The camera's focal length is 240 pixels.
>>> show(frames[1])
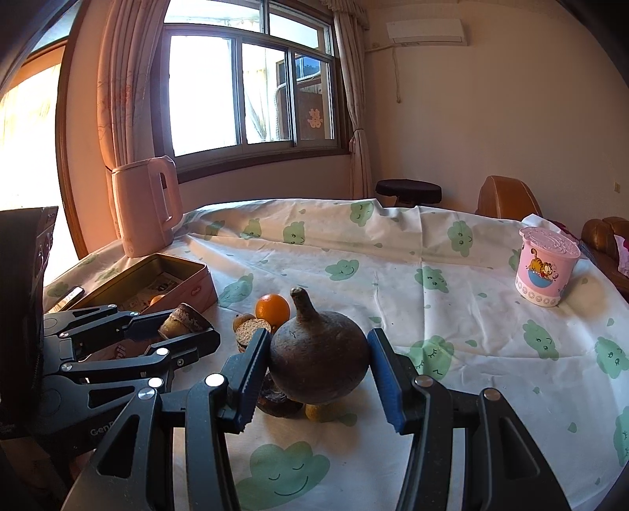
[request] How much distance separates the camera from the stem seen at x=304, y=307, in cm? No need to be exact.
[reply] The stem seen at x=304, y=307 has a depth from the camera of 10 cm.
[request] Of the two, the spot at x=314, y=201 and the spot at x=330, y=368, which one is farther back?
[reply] In terms of distance to the camera, between the spot at x=314, y=201 and the spot at x=330, y=368 the larger belongs to the spot at x=314, y=201.
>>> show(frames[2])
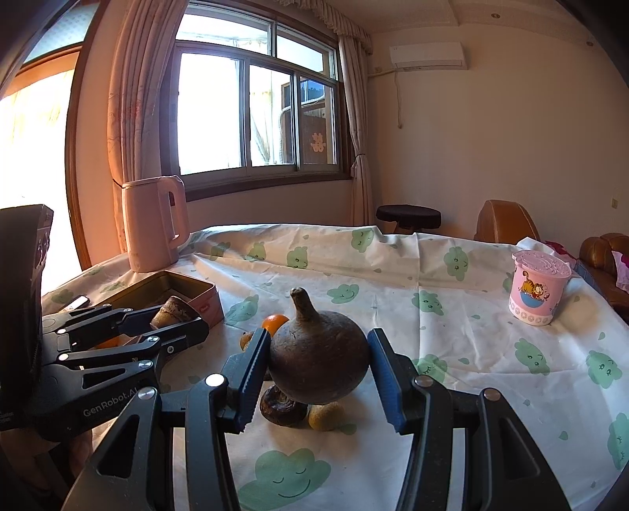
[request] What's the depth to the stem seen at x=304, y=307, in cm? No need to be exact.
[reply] The stem seen at x=304, y=307 lies at roughly 10 cm from the camera.
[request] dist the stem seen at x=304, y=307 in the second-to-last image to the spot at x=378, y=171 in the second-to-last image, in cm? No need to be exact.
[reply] The 3D distance between the stem seen at x=304, y=307 in the second-to-last image and the spot at x=378, y=171 in the second-to-last image comes to 258 cm.
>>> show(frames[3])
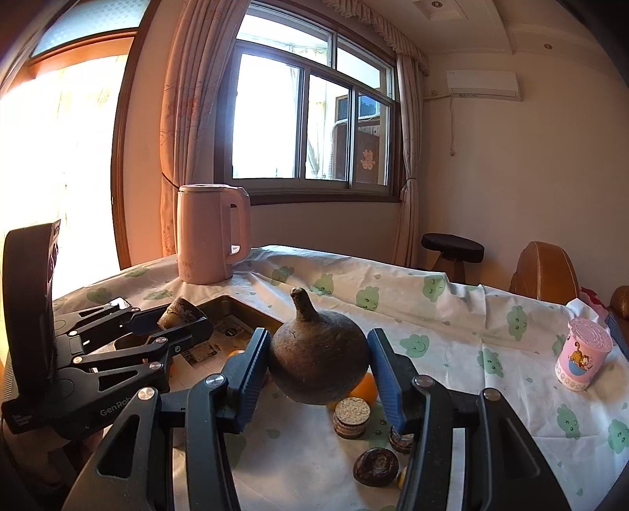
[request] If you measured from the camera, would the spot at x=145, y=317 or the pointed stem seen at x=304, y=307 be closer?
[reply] In the comparison between the spot at x=145, y=317 and the pointed stem seen at x=304, y=307, the closer to the camera is the pointed stem seen at x=304, y=307.
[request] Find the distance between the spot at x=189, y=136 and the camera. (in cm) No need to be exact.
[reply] From the lens, the spot at x=189, y=136 is about 84 cm away.
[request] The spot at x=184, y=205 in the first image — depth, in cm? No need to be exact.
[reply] The camera is separated from the spot at x=184, y=205 in the first image by 115 cm.
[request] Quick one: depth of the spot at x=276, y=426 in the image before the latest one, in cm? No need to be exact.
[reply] From the lens, the spot at x=276, y=426 in the image before the latest one is about 16 cm away.
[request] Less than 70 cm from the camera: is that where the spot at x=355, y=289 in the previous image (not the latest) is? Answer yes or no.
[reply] Yes
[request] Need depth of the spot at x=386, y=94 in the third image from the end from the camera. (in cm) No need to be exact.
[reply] The spot at x=386, y=94 in the third image from the end has a depth from the camera of 192 cm.
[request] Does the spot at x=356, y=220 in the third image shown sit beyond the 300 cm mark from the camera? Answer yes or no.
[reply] No
